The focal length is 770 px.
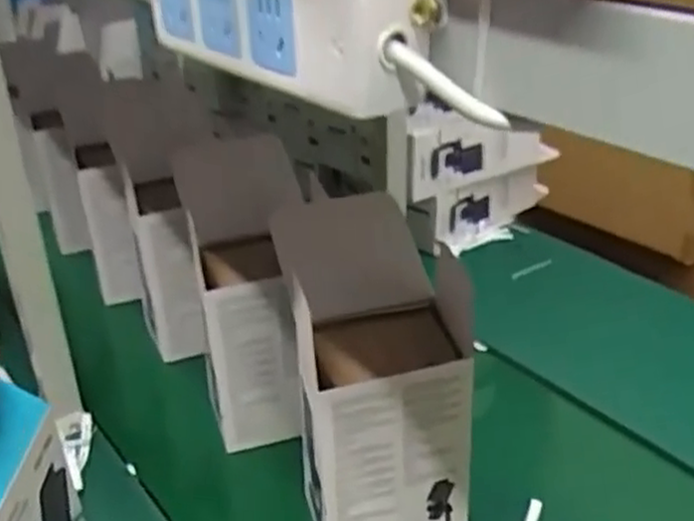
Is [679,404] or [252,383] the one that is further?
[679,404]

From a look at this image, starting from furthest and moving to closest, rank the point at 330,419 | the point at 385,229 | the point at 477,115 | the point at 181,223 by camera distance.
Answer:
the point at 181,223 > the point at 385,229 > the point at 330,419 > the point at 477,115

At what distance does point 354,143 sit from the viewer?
1359 millimetres

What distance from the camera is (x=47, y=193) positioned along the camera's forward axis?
1353 mm

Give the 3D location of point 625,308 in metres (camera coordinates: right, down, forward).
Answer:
(0.493, 0.085, 1.359)

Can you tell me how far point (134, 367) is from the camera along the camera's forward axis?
1.31 metres

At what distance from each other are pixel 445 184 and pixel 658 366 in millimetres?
530

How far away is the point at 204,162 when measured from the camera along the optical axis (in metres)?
1.02

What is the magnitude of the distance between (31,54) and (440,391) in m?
1.09

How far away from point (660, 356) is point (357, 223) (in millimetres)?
820

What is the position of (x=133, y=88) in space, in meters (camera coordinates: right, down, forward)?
(-0.353, -0.284, 1.294)

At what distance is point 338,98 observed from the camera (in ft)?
0.92

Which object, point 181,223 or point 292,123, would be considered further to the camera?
point 292,123

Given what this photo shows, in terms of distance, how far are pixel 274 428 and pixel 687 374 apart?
2.783ft

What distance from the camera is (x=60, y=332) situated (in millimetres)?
987

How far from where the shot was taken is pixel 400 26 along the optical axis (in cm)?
26.3

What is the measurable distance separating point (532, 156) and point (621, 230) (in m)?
0.34

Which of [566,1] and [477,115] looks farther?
[477,115]

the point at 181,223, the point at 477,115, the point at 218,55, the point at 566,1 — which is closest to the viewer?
the point at 566,1

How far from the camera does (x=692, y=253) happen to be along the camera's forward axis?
5.296 feet

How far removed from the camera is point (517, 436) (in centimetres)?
107.6

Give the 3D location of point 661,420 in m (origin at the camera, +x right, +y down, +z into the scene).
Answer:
(0.607, 0.308, 1.475)

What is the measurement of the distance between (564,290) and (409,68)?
3.841 ft
